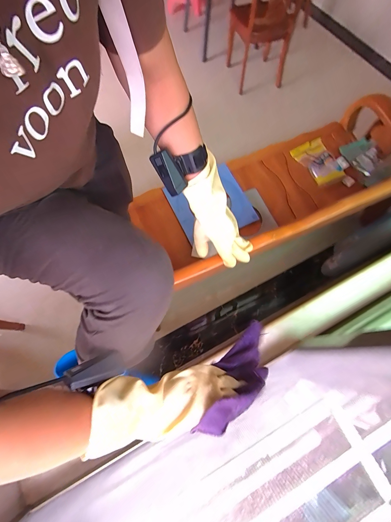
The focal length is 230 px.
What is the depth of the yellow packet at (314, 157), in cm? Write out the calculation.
Edges: (303, 143), (330, 183)
Real size ≈ 26.8 cm
Size in pixels = sqrt((330 - 303)^2 + (183 - 143)^2) = 48 px
Depth = focal length * real size / size in pixels = 230 * 26.8 / 48 = 128.4 cm
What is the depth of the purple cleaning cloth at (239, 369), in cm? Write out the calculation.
Edges: (256, 320), (219, 436)
Real size ≈ 21.7 cm
Size in pixels = sqrt((256 - 219)^2 + (436 - 320)^2) = 122 px
Depth = focal length * real size / size in pixels = 230 * 21.7 / 122 = 40.9 cm
